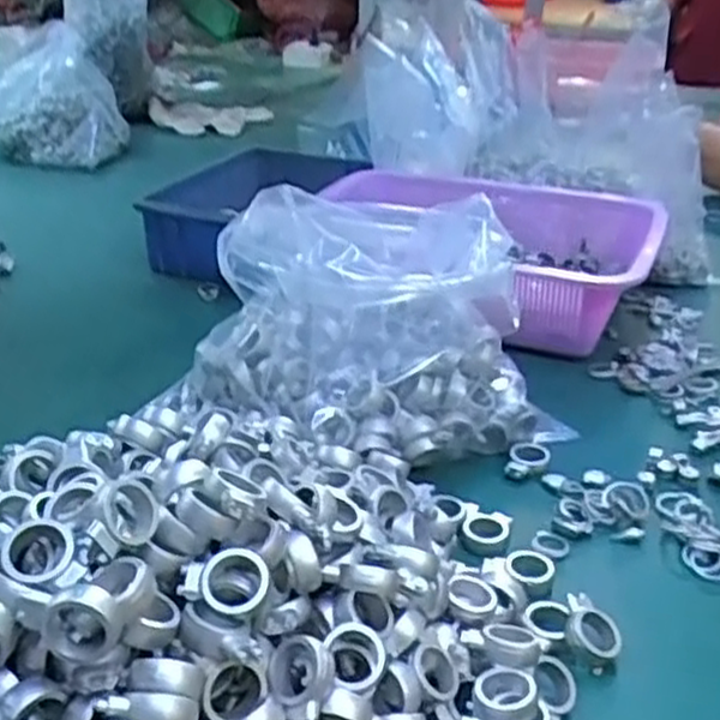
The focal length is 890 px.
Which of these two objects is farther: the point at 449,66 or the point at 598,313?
the point at 449,66

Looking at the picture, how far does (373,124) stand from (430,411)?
485mm

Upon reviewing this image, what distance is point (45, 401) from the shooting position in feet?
2.135

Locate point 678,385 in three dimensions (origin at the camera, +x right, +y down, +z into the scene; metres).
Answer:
(0.231, 0.019, 0.654)

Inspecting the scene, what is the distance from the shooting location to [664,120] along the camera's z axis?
0.794 m

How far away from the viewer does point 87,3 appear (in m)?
1.331

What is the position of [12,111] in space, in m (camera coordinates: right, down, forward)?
(-0.460, -0.329, 1.177)

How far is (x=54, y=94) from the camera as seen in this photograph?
46.28 inches

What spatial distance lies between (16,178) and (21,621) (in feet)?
3.059

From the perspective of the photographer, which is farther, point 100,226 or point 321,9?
point 321,9

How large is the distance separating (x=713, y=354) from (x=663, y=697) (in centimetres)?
34.5

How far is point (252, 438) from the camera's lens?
431 mm

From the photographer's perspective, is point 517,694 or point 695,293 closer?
point 517,694

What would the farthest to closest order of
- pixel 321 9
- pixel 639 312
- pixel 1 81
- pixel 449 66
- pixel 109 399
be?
pixel 321 9 → pixel 1 81 → pixel 449 66 → pixel 639 312 → pixel 109 399

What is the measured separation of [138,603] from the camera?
0.309 m

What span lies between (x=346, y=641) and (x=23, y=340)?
1.587 ft

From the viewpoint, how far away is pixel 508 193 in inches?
32.81

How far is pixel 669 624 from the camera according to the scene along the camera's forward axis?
45.4cm

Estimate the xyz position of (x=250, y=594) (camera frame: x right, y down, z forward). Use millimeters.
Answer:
(-42, 89, 335)

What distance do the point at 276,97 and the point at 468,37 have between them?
636 millimetres

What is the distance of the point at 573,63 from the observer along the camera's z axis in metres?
1.255

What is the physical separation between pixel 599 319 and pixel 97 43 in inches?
38.97

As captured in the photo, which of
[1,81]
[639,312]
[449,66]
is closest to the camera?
[639,312]
